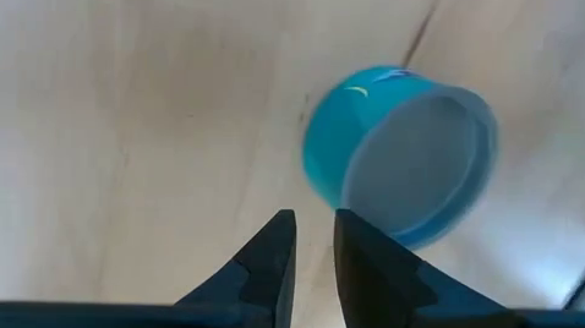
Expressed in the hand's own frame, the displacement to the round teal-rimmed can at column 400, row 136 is 3.2 centimetres to the right, 1.6 centimetres up and 3.1 centimetres forward.
